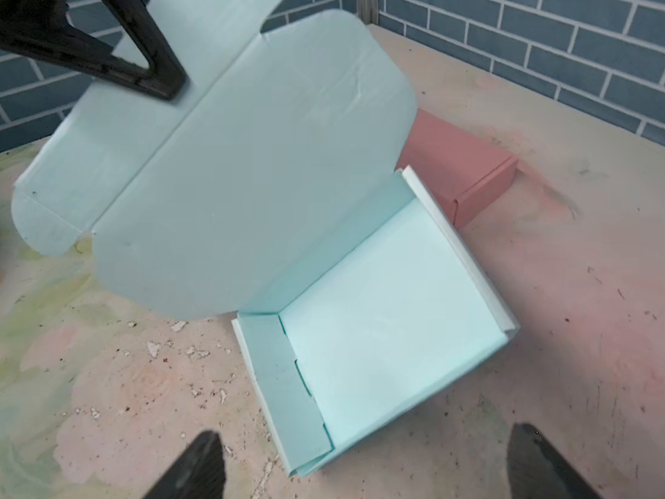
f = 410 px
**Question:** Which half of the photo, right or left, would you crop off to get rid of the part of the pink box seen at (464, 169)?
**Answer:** Right.

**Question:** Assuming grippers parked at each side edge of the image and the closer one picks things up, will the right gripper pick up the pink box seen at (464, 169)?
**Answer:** Yes.

